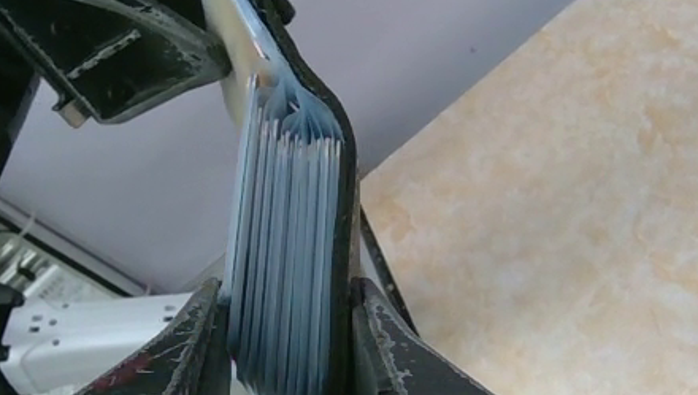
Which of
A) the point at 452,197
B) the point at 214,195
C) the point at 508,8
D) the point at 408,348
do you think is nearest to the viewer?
the point at 408,348

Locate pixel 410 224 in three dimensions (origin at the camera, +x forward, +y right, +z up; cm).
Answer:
(69.8, 6.1, -2.7)

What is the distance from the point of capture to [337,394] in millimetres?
125

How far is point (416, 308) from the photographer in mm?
631

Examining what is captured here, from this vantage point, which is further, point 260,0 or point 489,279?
point 489,279

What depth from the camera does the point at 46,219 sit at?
0.785m

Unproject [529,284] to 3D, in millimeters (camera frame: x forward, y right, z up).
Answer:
(567, 146, -71)

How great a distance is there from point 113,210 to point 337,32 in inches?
13.13

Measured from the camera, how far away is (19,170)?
74.2cm

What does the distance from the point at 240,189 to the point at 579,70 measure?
0.590 meters

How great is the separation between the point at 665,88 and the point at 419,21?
0.272 metres

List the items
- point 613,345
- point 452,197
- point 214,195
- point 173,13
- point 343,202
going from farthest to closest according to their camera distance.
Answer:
1. point 214,195
2. point 452,197
3. point 613,345
4. point 173,13
5. point 343,202

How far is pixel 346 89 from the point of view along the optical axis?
0.786 metres

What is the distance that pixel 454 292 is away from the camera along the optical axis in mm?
611

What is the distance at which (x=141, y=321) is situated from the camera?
20.07 inches

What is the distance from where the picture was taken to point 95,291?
2.744 ft

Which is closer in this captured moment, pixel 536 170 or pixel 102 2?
pixel 102 2

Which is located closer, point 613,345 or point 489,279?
point 613,345

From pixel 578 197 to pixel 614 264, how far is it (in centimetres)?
7.5

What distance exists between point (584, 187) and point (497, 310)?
12.6cm

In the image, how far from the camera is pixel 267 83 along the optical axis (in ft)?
0.487

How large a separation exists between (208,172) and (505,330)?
40.4 cm

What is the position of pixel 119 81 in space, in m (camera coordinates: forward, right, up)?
(0.247, -0.084, 0.042)
